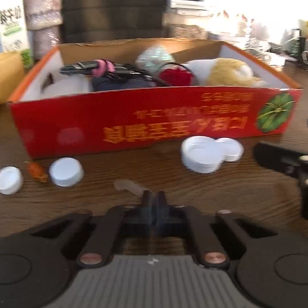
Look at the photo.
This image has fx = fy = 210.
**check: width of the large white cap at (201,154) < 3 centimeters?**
no

